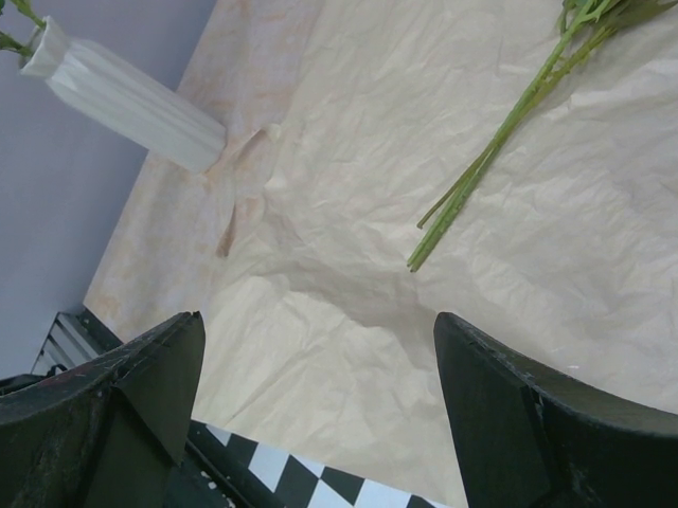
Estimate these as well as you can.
- Does the camera see the surface at (13, 309) from a shorter distance than the surface at (295, 376)?
= no
- Hey, which is nearer the camera, the surface at (503, 322) or the surface at (270, 346)?
= surface at (503, 322)
- Which is nearer in depth, the surface at (438, 410) or the surface at (31, 456)?
= surface at (31, 456)
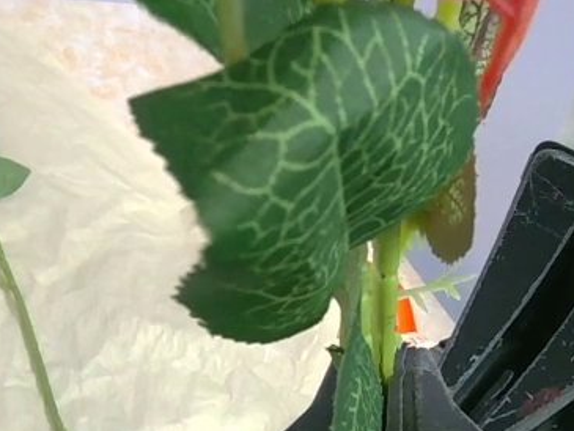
- Does the camera see the surface at (458, 205) from a shorter distance than the surface at (125, 154)?
= yes
- Hey, which is nearer the camera, the surface at (161, 181) or the surface at (384, 93)?
= surface at (384, 93)
- Which is nearer in depth, the surface at (161, 54) or the surface at (275, 406)?
= surface at (275, 406)
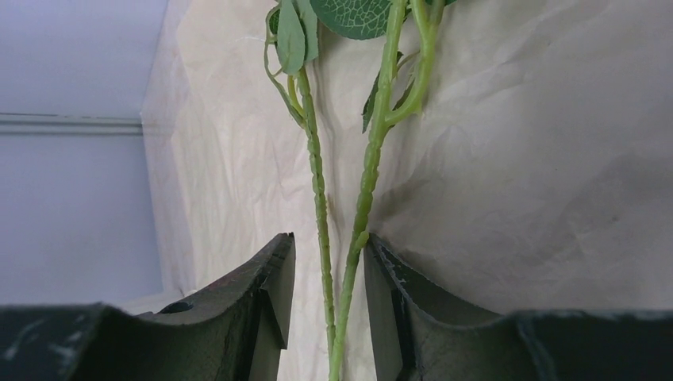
- Does the camera see the surface at (419, 256) from a shorter distance than the surface at (186, 95)?
= yes
- Hey, which is nearer the camera, the surface at (186, 226) or the surface at (263, 263)?
= surface at (263, 263)
- Which is nearer in depth, the surface at (262, 133) or the surface at (644, 191)?
= surface at (644, 191)
